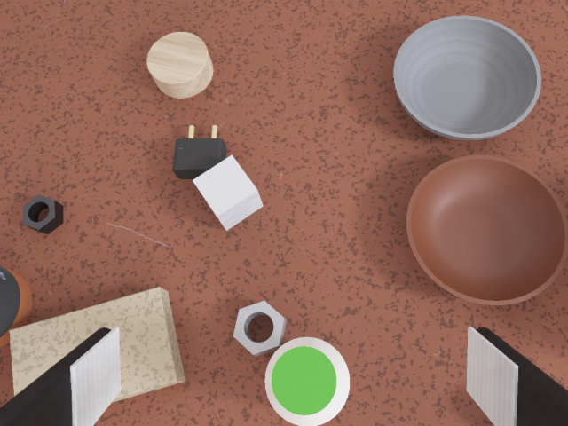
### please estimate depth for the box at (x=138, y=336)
Maybe 0.337 meters.

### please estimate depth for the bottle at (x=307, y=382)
Maybe 0.224 meters.

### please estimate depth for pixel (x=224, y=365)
Maybe 0.347 meters.

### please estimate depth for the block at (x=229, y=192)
Maybe 0.352 meters.

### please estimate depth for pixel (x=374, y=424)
Maybe 0.326 meters.

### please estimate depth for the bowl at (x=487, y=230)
Maybe 0.358 meters.

